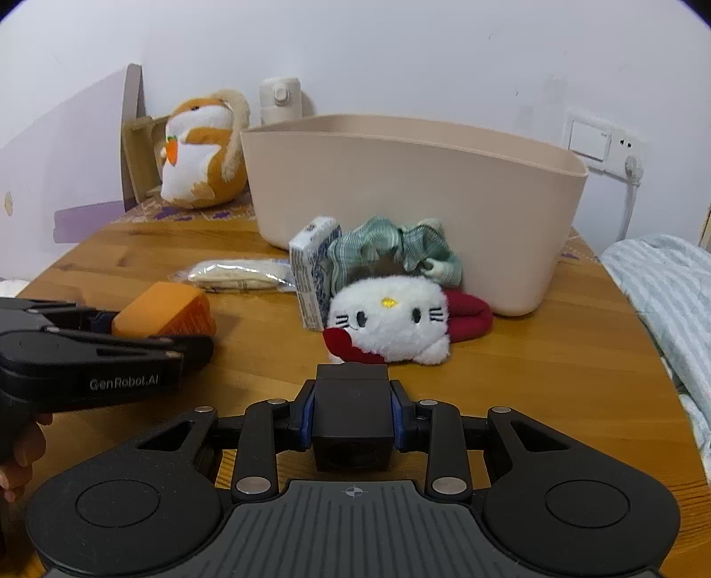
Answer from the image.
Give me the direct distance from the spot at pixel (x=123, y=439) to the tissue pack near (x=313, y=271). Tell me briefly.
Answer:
That's roughly 155 mm.
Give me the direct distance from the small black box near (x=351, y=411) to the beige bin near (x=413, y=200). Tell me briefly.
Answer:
That's roughly 143 mm.
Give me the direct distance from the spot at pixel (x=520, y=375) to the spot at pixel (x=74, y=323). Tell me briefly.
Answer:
That's roughly 290 mm.
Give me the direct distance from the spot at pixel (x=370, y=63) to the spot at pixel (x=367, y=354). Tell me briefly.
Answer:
That's roughly 461 mm.
